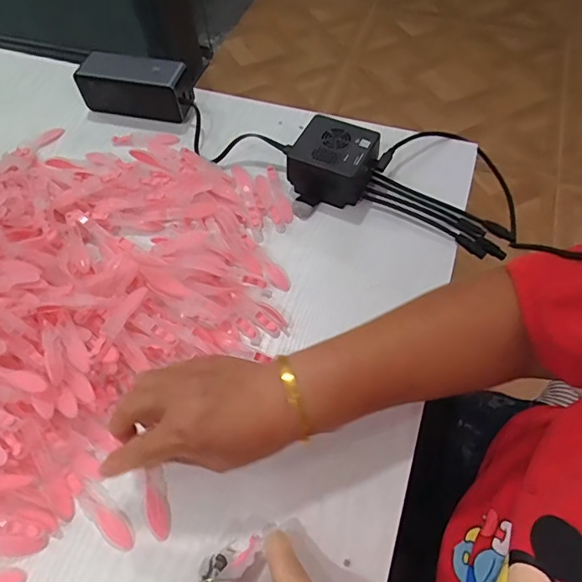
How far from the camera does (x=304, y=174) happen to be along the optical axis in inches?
18.78

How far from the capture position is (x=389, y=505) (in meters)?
0.347

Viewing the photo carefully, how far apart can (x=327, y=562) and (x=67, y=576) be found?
18.4 cm

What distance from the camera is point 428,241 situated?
471 millimetres

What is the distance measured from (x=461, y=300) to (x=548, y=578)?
17.5cm

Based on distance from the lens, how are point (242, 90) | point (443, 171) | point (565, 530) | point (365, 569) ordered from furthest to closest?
point (242, 90) > point (443, 171) > point (365, 569) > point (565, 530)

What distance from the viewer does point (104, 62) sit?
0.545m

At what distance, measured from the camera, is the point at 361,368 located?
325 millimetres

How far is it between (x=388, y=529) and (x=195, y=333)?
0.217 meters

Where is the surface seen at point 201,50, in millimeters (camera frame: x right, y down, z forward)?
(-321, -863, 1691)

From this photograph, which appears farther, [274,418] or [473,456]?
[473,456]

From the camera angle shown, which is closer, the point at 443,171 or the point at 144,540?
the point at 144,540

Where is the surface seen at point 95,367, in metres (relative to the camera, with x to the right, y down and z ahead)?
(-0.161, 0.063, 0.387)

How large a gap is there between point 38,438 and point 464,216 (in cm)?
42.6

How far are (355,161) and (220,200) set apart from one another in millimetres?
142

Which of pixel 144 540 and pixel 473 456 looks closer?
pixel 144 540

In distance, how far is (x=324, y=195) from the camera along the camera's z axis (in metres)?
0.488

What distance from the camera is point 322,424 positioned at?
0.333 meters

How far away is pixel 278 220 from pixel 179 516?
0.281m

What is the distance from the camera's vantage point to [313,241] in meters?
0.471

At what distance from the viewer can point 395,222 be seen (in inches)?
18.99

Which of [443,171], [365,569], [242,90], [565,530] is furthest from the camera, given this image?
[242,90]

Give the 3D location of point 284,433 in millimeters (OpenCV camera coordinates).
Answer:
(-4, 94, 311)
